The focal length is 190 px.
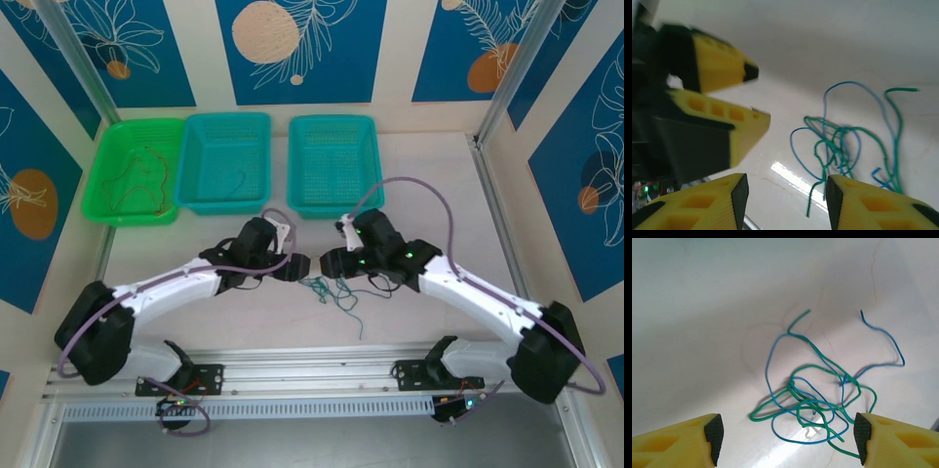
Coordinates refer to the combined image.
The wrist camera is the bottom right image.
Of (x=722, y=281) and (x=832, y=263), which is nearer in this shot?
(x=722, y=281)

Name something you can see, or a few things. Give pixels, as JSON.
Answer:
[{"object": "cables", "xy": [814, 386]}]

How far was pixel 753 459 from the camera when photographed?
176 millimetres

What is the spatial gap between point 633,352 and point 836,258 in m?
0.275

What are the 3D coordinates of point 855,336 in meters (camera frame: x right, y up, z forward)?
(0.097, 0.023, 0.262)

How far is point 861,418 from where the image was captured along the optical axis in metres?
0.086

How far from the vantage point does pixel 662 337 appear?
164mm

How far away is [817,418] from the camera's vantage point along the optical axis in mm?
213

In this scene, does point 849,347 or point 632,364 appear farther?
point 849,347

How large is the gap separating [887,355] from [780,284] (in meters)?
0.191

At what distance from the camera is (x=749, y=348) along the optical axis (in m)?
0.195

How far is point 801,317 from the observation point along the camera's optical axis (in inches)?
9.09

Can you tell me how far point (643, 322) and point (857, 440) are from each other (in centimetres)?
18.5

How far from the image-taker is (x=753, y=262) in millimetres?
217

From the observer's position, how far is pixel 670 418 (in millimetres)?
155

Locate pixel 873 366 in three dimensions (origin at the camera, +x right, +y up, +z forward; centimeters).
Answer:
(12.5, -1.9, 26.6)

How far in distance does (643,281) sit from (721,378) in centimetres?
11.1

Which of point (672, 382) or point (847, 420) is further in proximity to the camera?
point (847, 420)
